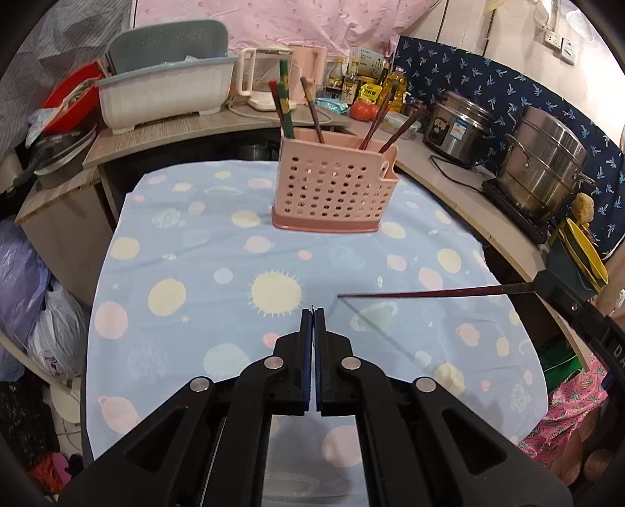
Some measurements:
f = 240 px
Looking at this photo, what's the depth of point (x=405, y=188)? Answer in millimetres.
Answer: Its depth is about 573 millimetres.
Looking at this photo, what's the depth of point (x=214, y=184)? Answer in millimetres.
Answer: Its depth is about 428 millimetres.
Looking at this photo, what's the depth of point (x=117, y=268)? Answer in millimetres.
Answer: Its depth is about 250 millimetres.
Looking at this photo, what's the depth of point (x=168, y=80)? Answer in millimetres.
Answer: Its depth is about 405 millimetres.
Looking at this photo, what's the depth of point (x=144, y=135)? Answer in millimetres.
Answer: Its depth is about 441 millimetres.
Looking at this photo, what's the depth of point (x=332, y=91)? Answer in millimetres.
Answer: Its depth is about 903 millimetres.
